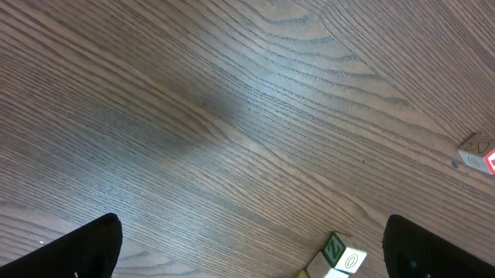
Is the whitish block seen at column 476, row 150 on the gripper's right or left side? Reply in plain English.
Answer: Looks like right.
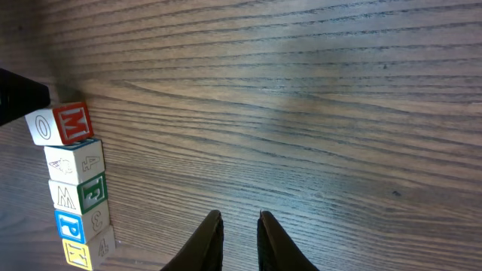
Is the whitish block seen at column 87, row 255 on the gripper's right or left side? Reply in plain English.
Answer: Looks like left.
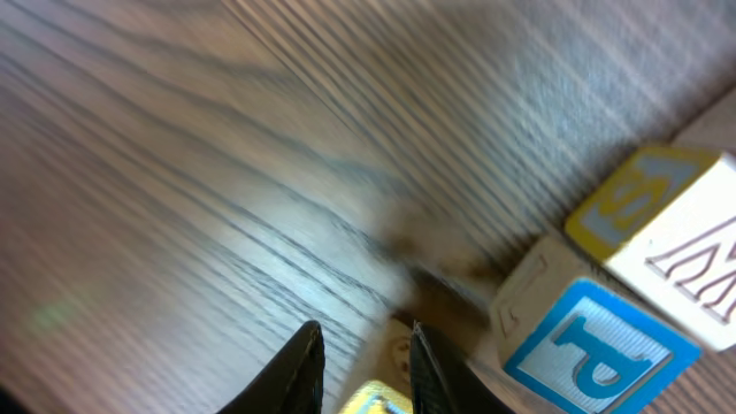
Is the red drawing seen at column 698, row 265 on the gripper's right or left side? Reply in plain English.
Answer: Looks like right.
